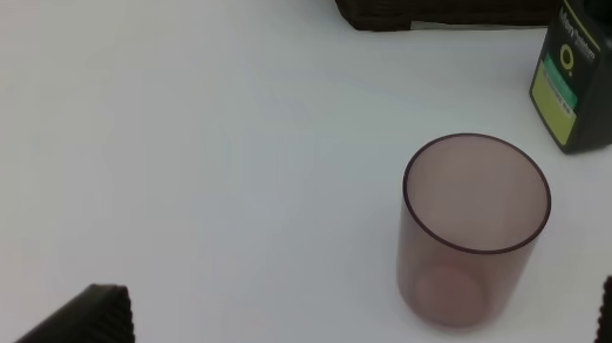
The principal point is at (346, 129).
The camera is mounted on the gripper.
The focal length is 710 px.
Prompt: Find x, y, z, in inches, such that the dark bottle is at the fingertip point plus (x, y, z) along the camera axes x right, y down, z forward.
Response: (5.4, -2.5, 11.0)

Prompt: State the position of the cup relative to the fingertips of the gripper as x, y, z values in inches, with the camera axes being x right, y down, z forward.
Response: (2.6, 1.0, 10.7)

